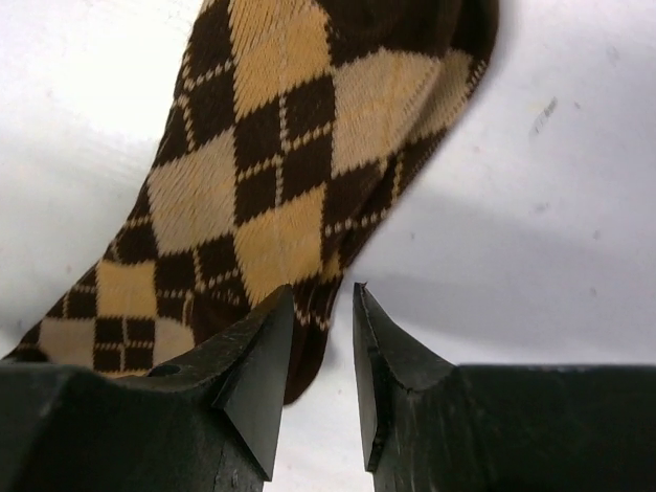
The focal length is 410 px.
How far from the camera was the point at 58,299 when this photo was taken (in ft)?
0.688

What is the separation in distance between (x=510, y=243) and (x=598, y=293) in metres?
0.035

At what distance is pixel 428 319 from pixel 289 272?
5.7 cm

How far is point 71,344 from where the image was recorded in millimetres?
209

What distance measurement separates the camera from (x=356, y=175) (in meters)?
0.135

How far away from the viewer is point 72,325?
20.3 centimetres

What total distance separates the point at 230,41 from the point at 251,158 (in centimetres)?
3.7

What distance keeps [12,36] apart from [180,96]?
6.8 centimetres

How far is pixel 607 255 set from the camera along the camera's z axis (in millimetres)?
130

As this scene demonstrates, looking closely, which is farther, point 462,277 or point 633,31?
point 462,277

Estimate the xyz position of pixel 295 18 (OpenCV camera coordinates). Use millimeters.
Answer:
(-10, -67, 120)

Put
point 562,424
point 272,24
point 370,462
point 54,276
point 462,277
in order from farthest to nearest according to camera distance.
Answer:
point 54,276 → point 462,277 → point 272,24 → point 370,462 → point 562,424

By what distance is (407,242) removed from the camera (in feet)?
0.479

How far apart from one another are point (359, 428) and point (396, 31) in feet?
0.557

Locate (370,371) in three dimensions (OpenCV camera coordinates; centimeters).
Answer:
(0.9, 2.5, 8.2)

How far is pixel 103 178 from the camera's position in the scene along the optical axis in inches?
6.57

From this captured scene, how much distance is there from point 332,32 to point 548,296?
113 mm

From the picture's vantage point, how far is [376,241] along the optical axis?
0.149 metres

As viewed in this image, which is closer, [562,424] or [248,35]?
[562,424]

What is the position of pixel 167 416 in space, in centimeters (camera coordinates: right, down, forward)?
(-1.9, 2.0, 4.8)

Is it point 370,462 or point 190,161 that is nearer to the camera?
point 370,462

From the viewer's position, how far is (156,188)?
15.8 cm

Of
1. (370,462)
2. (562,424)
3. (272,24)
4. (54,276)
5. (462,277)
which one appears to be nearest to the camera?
(562,424)
